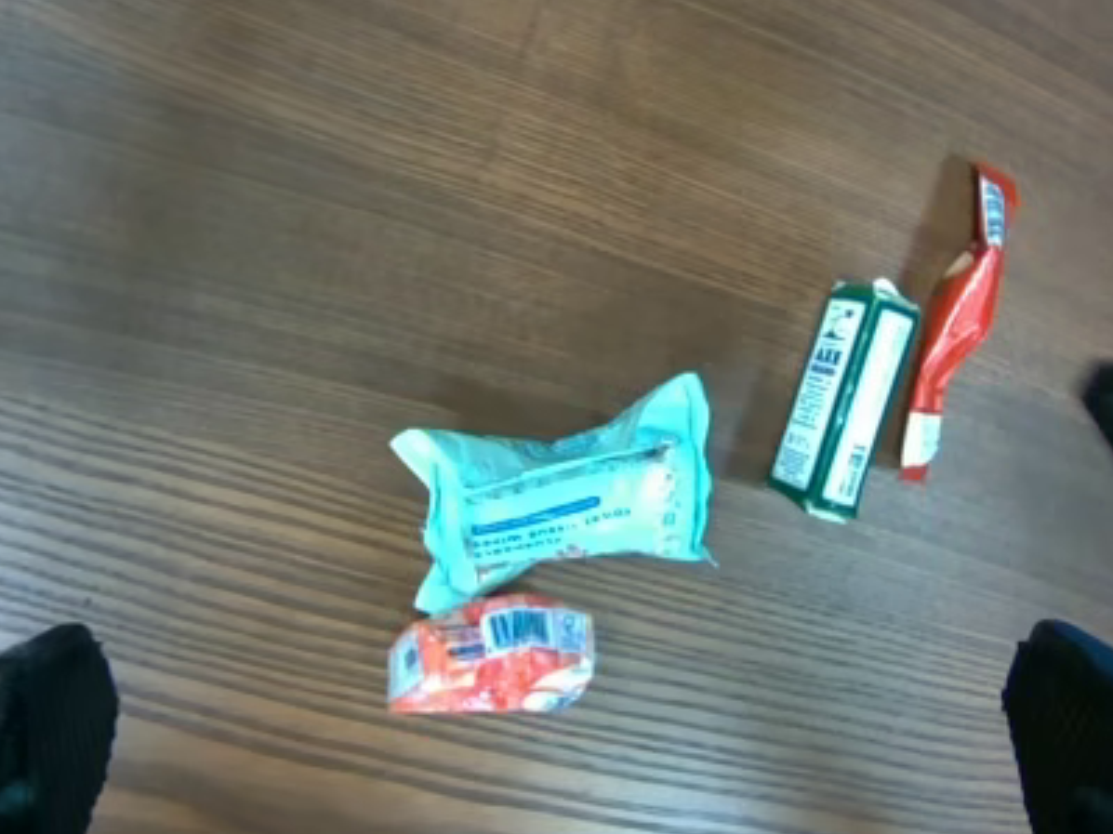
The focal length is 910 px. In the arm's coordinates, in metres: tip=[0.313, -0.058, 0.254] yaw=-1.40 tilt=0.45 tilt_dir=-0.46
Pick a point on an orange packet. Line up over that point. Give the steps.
Orange packet: pixel (497, 659)
Going straight down, the gripper lands at: (376, 374)
Error right in the picture ≈ 0.038 m
Error up in the picture ≈ -0.101 m
Picture right, in the arm's axes = (cos(yaw), sin(yaw)) = (cos(-1.40), sin(-1.40)) = (0.170, -0.985)
Picture up, in the arm's axes = (-sin(yaw), cos(yaw)) = (0.985, 0.170)
Move = error right × picture right + error up × picture up = 0.038 × (0.170, -0.985) + (-0.101) × (0.985, 0.170) = (-0.093, -0.055) m
Target = tip + move = (0.313, -0.058) + (-0.093, -0.055) = (0.220, -0.113) m
Distance to move = √((-0.093)² + (-0.055)²) = 0.108 m
Lined up before moving (within 0.02 m)? 0.108 ≥ 0.02, so no
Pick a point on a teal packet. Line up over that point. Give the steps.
Teal packet: pixel (598, 492)
Going straight down, the gripper lands at: (376, 374)
Error right in the picture ≈ 0.077 m
Error up in the picture ≈ -0.041 m
Picture right, in the arm's axes = (cos(yaw), sin(yaw)) = (cos(-1.40), sin(-1.40)) = (0.170, -0.985)
Picture up, in the arm's axes = (-sin(yaw), cos(yaw)) = (0.985, 0.170)
Move = error right × picture right + error up × picture up = 0.077 × (0.170, -0.985) + (-0.041) × (0.985, 0.170) = (-0.027, -0.083) m
Target = tip + move = (0.313, -0.058) + (-0.027, -0.083) = (0.286, -0.141) m
Distance to move = √((-0.027)² + (-0.083)²) = 0.087 m
Lined up before moving (within 0.02 m)? 0.087 ≥ 0.02, so no
